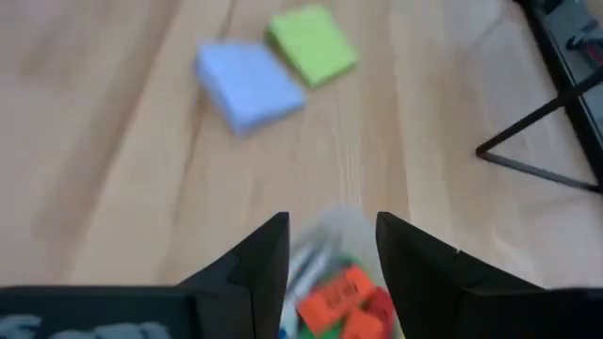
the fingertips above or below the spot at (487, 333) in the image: above
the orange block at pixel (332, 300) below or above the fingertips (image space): below
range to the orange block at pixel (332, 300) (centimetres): 19
